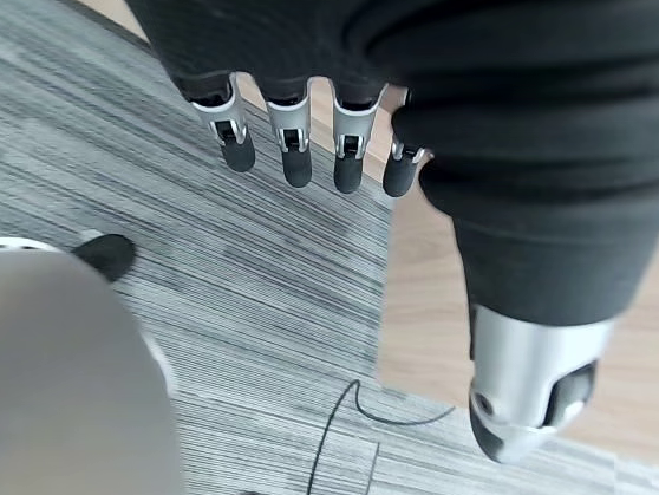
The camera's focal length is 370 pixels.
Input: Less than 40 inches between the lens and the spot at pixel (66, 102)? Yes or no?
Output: Yes.
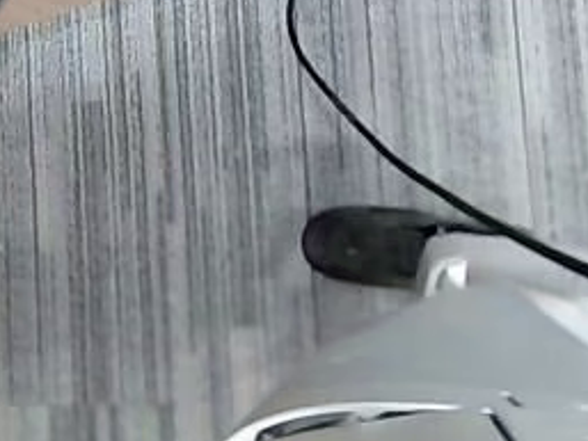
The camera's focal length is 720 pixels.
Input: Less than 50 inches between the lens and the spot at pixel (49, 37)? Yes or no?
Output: Yes.
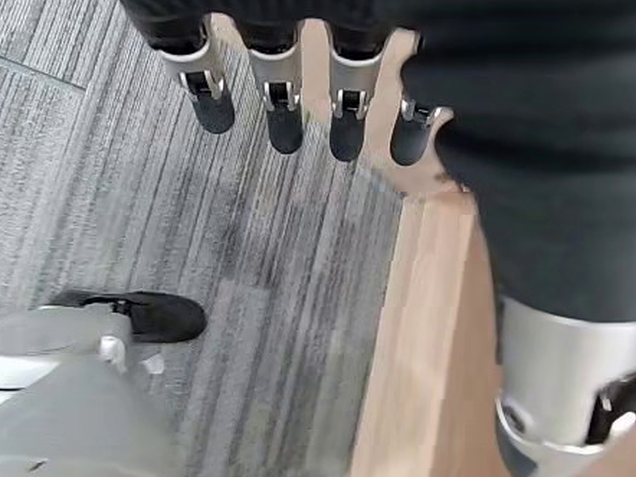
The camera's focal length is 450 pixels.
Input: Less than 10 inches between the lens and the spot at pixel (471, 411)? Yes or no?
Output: No.
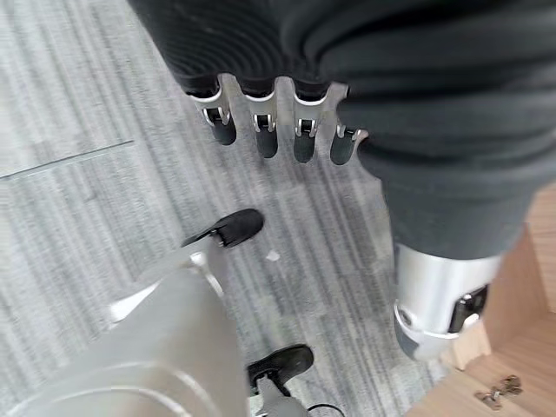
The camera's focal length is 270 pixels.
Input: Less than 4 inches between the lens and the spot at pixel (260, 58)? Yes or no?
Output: Yes.
